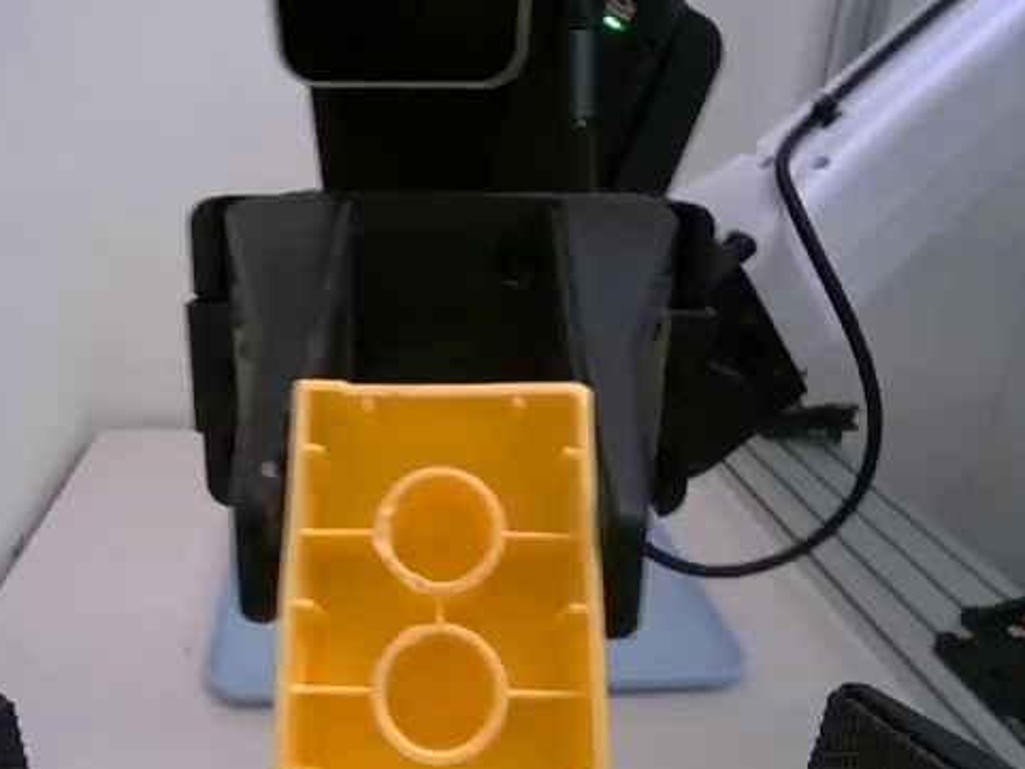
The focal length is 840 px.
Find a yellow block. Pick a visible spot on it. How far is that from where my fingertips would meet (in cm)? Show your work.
Where the fingertips would meet: pixel (421, 735), depth ≈ 9.5 cm
Yellow block: pixel (444, 680), depth ≈ 8.2 cm
Forward = object depth - fingertip depth = 8.2 - 9.5 = -1.3 cm
Right of the fingertips ≈ 0.2 cm
Down from the fingertips ≈ -1.0 cm
Total distance = sqrt(forward^2 + right^2 + down^2) = sqrt((-1.3)^2 + 0.2^2 + (-1.0)^2) = 1.7 cm
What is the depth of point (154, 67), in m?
0.804
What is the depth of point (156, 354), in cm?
92.6
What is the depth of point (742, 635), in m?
0.638
